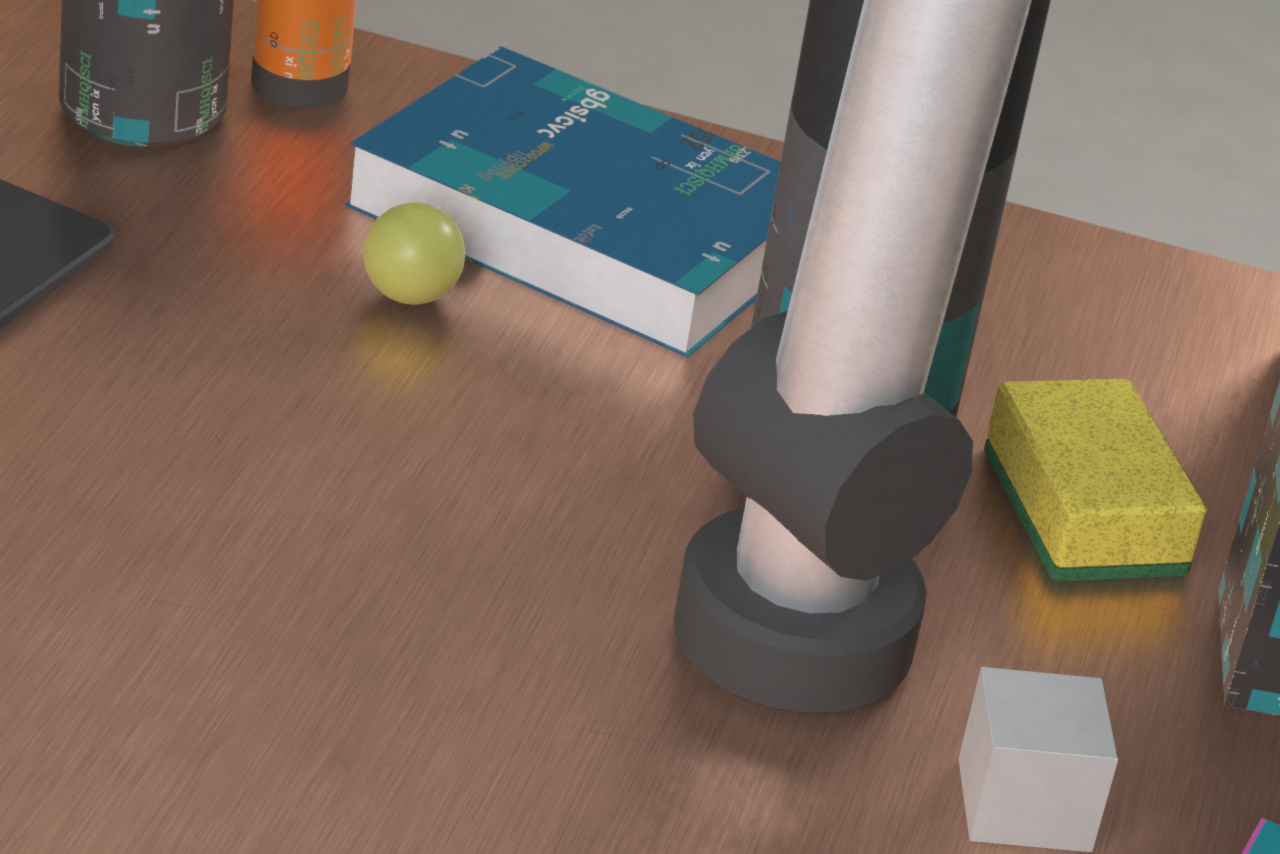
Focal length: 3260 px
Measured from the camera, the closer of the ball and the block at (1037,759) is the block.
To grasp the ball, the gripper must open about 0.04m.
The true width of the sponge at (1094,480) is 0.07m.
